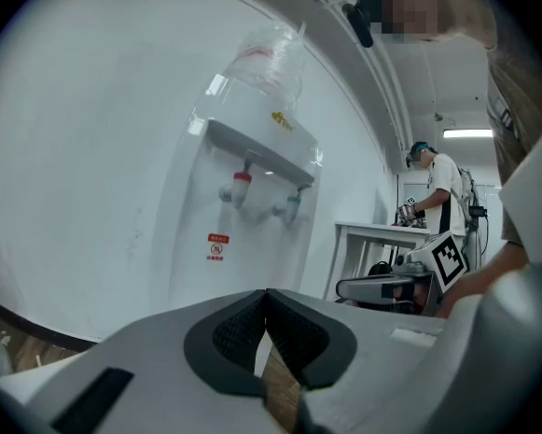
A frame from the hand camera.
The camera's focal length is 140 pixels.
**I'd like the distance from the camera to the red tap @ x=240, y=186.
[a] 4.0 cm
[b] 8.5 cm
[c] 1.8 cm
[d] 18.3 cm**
d

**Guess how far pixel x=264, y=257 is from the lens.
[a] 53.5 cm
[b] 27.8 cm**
b

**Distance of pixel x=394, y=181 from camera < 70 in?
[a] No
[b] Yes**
a

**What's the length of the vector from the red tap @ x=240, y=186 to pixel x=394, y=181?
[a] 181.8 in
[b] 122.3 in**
a

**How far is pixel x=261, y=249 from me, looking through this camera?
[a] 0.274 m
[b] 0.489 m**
a

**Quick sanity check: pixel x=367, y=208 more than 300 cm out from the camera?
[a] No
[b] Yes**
a

